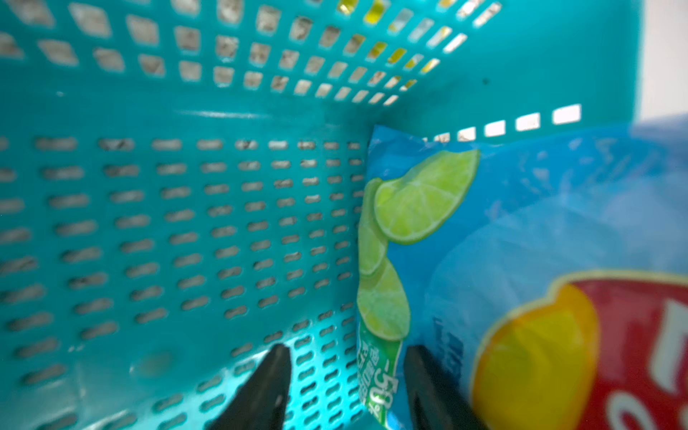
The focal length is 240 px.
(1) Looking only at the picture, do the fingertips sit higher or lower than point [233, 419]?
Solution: higher
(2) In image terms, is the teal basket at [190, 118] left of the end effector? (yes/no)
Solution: yes
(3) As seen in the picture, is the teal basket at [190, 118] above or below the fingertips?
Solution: above
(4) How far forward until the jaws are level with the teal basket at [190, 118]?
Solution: about 1.7 inches
